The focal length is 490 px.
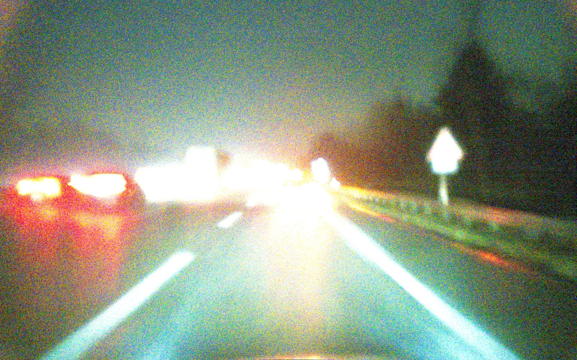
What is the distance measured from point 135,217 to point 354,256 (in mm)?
11581

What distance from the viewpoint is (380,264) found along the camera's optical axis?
8.82 m

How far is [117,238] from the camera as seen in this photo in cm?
1185

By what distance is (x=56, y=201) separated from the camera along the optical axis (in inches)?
721

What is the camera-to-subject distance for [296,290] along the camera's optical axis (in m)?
6.68

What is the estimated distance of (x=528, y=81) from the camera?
750 inches

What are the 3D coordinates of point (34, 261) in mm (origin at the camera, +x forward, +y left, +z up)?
(8639, 4611, -1427)

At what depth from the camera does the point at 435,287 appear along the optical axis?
6.94 m

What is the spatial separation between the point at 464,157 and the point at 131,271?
13206 mm

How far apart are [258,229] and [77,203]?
27.9ft

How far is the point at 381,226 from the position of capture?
15.3m

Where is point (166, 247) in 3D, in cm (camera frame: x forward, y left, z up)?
(1066, 278, -148)

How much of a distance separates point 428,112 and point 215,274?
40.0ft

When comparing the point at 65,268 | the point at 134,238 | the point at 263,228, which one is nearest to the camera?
the point at 65,268

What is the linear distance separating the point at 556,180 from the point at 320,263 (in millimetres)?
13447

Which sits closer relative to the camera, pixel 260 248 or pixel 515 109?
pixel 260 248

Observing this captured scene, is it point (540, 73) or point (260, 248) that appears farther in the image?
point (540, 73)

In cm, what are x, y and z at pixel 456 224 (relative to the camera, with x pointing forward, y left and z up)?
(1423, -479, -133)

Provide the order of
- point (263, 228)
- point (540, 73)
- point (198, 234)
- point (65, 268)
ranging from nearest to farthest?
point (65, 268) → point (198, 234) → point (263, 228) → point (540, 73)

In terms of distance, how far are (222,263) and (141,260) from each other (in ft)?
4.98

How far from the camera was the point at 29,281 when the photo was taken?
7.05 metres

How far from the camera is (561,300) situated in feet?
20.7
